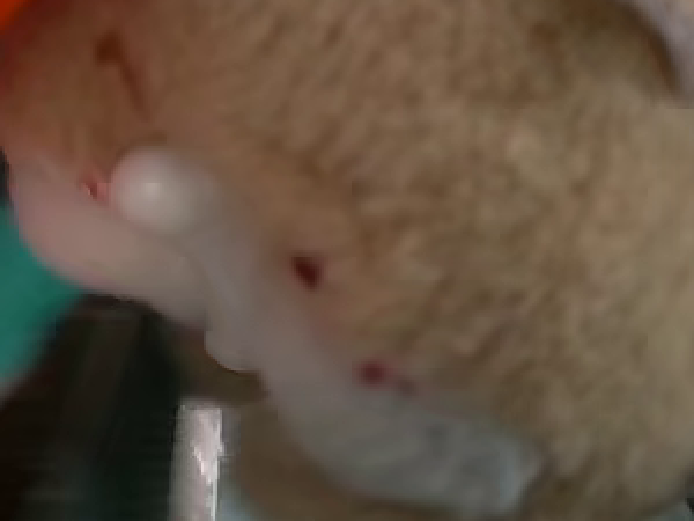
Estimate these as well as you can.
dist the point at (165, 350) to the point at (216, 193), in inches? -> Looks like 1.1 in.
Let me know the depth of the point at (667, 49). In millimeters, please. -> That's 61 mm.
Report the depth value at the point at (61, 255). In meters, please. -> Approximately 0.087 m.
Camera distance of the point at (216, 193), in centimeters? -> 6.7 cm.
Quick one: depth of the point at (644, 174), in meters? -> Depth: 0.061 m.
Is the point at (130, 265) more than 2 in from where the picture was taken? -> Yes
